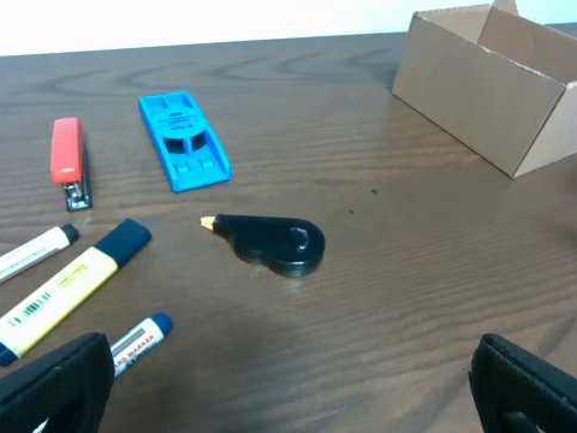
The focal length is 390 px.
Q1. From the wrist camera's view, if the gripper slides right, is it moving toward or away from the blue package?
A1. away from

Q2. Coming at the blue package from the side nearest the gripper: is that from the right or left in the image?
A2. right

